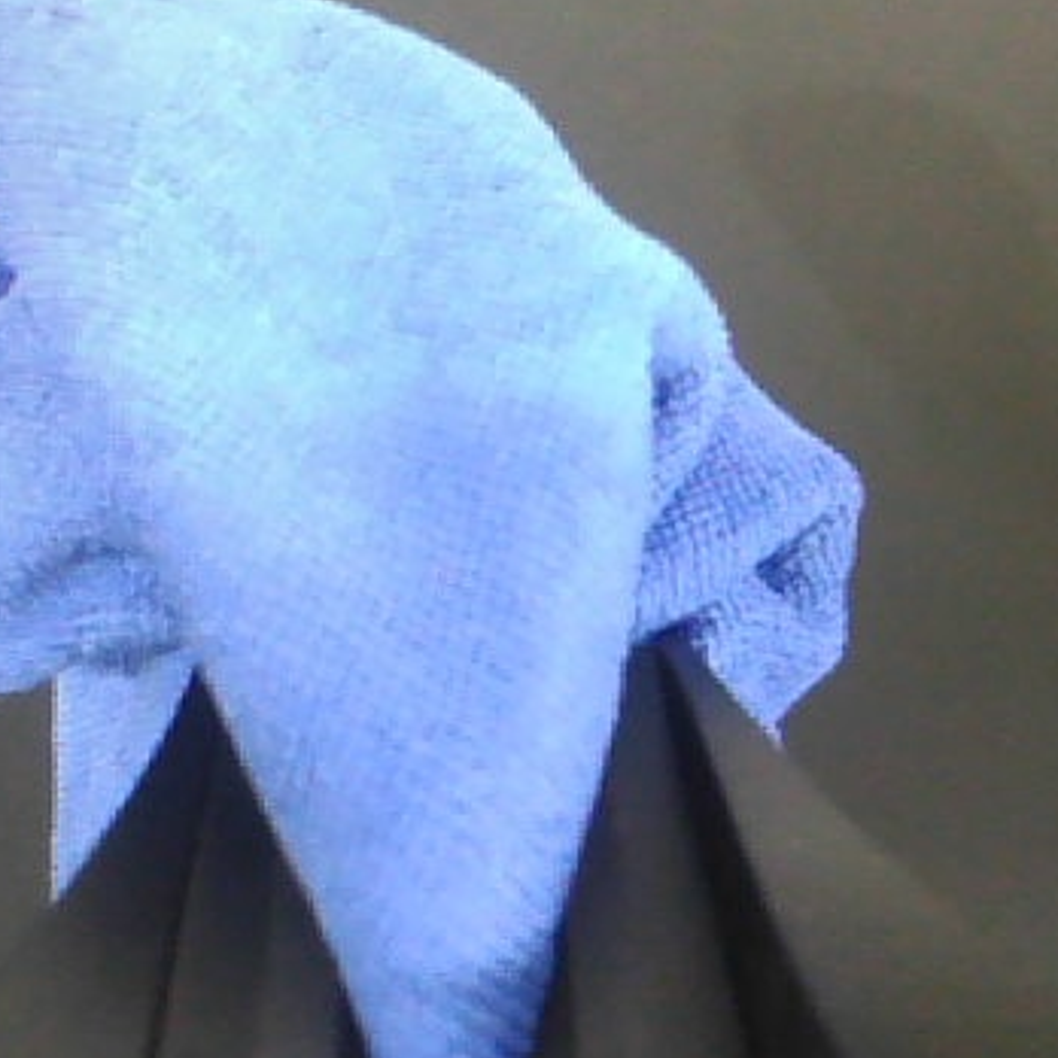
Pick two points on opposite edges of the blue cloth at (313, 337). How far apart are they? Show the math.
Real size: about 6.5 cm
Opposite edges: (57, 698), (497, 79)
Apparent size = sqrt((497 - 57)^2 + (698 - 79)^2) = 759 px
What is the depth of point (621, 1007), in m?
0.08
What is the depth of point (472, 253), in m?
0.12
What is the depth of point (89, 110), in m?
0.11
